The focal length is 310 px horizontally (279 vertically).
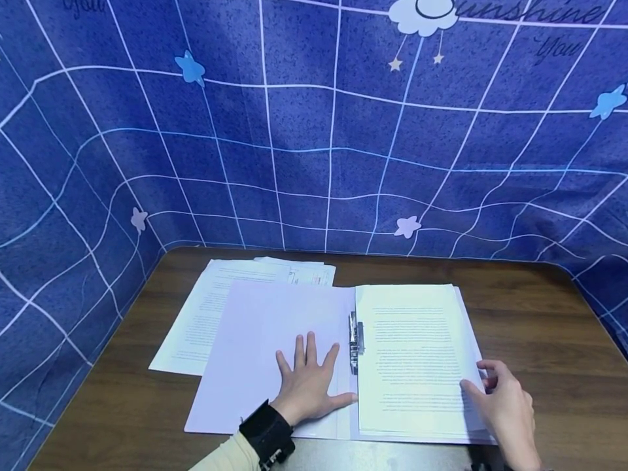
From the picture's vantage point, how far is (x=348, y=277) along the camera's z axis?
723 millimetres

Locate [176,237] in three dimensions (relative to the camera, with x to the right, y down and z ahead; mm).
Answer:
(-339, 5, 786)

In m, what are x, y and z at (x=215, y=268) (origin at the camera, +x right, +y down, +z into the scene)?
(-0.236, 0.088, 0.760)

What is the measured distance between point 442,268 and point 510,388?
0.35 metres

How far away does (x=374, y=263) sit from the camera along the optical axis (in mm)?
758

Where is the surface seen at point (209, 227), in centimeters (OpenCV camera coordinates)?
(-25.1, -2.1, 75.9)

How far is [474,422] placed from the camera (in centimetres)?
47.8

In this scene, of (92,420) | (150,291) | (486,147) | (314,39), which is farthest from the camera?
(150,291)

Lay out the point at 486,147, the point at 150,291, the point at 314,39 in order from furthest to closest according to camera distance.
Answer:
the point at 150,291 → the point at 486,147 → the point at 314,39

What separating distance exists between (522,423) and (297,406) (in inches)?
11.85

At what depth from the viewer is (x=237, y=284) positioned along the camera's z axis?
71.5 cm

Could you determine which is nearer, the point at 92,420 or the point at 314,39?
the point at 314,39

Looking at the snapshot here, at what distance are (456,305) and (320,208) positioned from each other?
0.35 metres

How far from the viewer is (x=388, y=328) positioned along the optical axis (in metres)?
0.60

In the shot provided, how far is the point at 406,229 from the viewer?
2.252ft

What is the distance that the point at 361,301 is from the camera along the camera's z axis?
2.135ft

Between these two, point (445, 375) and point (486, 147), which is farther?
point (445, 375)

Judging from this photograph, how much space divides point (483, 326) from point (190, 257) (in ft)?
2.27

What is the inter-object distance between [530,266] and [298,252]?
0.59 m

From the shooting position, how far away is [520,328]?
0.61m

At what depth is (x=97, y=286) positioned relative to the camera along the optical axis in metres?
0.54

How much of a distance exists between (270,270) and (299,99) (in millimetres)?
431

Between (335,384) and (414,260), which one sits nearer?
(335,384)
